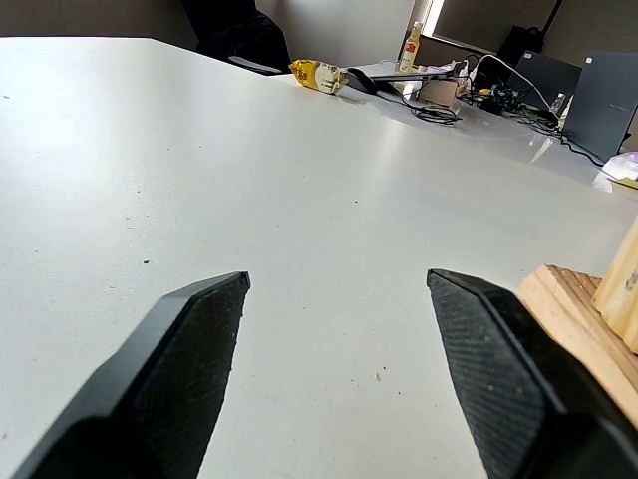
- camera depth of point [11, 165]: 17.9cm
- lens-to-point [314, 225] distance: 21.0cm
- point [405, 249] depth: 21.1cm
